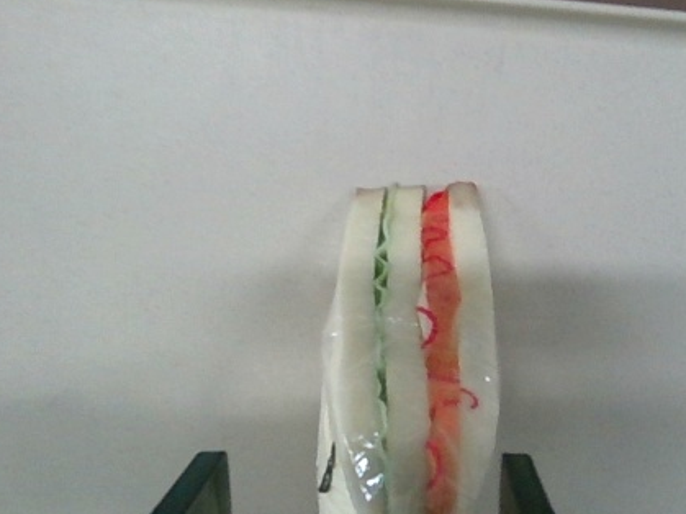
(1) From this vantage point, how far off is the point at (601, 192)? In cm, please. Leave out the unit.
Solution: 23.8
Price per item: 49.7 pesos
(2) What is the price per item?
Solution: The price per item is 49.7 pesos.
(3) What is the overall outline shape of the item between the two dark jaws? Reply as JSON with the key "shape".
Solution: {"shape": "long and narrow, roughly rectangular"}
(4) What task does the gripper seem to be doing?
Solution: Picking up or placing food
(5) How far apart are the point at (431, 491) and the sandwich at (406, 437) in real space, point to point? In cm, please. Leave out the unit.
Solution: 1.7
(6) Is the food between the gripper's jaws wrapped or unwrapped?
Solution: Wrapped in clear plastic
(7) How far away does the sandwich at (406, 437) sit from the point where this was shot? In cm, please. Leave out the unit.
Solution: 18.2
